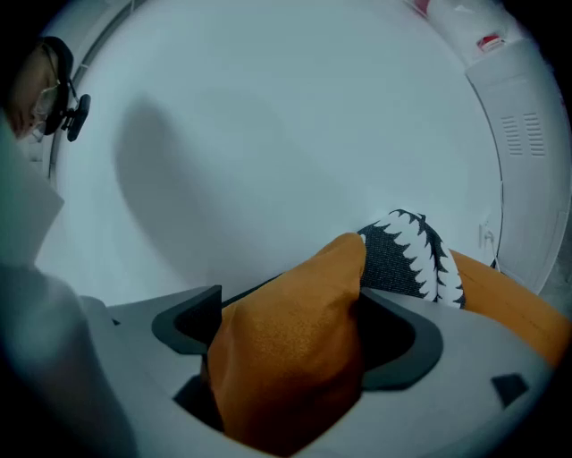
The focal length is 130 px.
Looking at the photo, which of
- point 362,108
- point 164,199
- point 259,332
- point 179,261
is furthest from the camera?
point 179,261

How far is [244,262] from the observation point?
0.585ft

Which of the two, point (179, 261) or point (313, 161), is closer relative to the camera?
point (313, 161)

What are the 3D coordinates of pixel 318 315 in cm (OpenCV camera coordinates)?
(2.2, 6.4, 8.4)

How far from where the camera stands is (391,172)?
0.142 meters

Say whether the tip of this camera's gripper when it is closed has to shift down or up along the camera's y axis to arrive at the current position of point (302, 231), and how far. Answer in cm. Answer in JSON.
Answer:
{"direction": "up", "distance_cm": 4.6}

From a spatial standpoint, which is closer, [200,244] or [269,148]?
[269,148]

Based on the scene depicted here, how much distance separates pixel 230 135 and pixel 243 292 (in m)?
0.218

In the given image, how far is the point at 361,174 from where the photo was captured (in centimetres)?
14.6

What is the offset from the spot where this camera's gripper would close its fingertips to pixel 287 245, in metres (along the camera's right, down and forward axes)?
(0.006, -0.028, 0.064)

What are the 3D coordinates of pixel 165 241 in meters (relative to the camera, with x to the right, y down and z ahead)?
(-0.200, 0.027, 0.176)

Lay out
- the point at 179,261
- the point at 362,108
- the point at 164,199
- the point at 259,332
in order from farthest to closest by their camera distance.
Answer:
the point at 179,261 > the point at 164,199 > the point at 362,108 > the point at 259,332

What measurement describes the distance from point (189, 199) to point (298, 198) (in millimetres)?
148

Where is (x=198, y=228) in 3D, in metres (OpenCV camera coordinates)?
(-0.124, 0.004, 0.168)

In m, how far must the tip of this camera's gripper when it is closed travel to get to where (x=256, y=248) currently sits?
0.078

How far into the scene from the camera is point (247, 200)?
158mm

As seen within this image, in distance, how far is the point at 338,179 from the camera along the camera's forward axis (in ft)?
0.487

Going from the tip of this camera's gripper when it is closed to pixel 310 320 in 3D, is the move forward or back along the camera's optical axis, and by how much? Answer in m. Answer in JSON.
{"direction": "back", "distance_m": 0.024}

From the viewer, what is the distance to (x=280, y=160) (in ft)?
0.476

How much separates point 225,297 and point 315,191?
211 mm

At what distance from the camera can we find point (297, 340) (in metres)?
0.074

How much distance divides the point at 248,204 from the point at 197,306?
11.9 centimetres

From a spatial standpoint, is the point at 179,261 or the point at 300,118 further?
the point at 179,261

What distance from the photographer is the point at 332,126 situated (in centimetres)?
13.3

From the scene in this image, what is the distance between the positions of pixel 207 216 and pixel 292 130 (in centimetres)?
15.1

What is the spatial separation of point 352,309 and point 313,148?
0.539 feet

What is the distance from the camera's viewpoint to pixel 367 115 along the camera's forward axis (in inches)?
4.96
